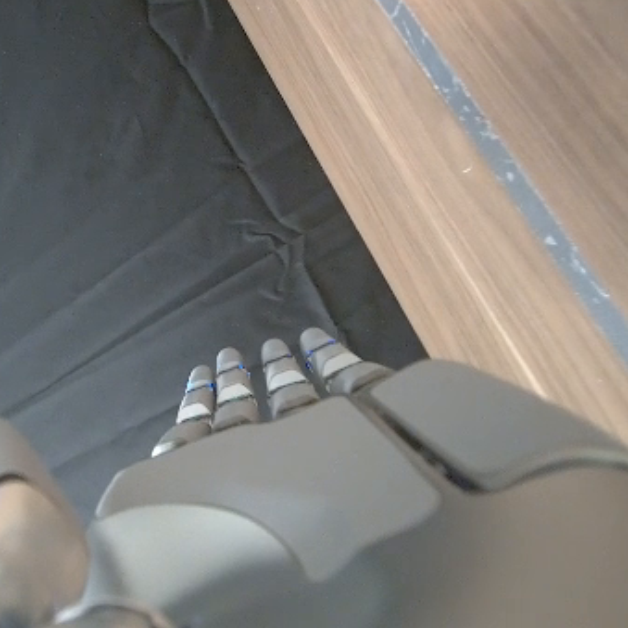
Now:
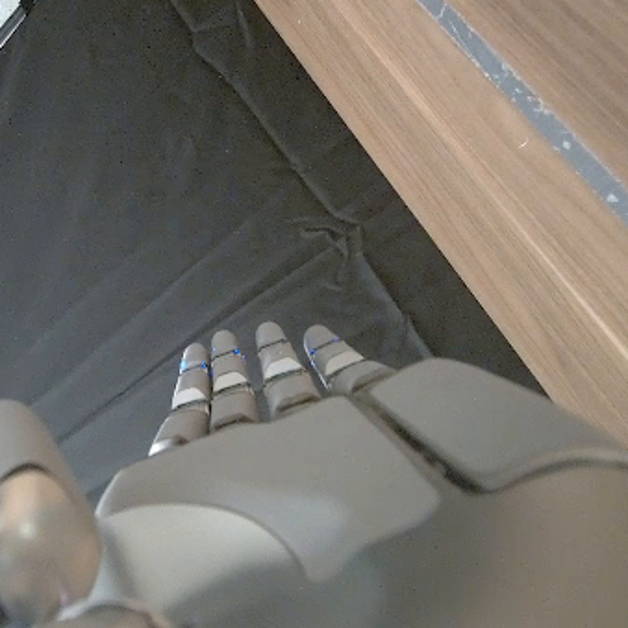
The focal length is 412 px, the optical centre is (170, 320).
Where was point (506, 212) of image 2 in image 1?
[444, 239]
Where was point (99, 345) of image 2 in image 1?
[23, 335]
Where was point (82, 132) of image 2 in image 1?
[21, 98]
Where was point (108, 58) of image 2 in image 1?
[56, 19]
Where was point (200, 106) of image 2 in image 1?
[151, 86]
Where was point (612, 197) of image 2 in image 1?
[550, 239]
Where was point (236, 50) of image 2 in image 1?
[193, 31]
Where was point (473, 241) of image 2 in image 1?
[410, 264]
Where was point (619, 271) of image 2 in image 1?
[548, 317]
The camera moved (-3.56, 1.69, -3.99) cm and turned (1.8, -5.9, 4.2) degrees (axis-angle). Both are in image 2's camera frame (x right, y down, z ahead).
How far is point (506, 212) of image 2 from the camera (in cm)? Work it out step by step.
In image 1: (444, 239)
Lens distortion: small, but non-square pixels can throw off triangulation
Depth ~ 33.8 cm
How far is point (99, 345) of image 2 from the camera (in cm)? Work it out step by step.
In image 1: (23, 335)
Lens distortion: small
Corrected for the turn = (23, 335) rotated by (-1.8, 5.9, -4.2) degrees = (71, 356)
Disparity in x = 71 - 99 = -28 px
Pixels from centre = 71 - 170 = -99 px
Depth = (focal length * move right - pixels from centre * move ahead) / disparity = (412 * (-3.56) - (-99) * (-3.99)) / (-28) = (-1466.72 - 395.01) / (-28) = -1861.73 / (-28) = 66.5 cm
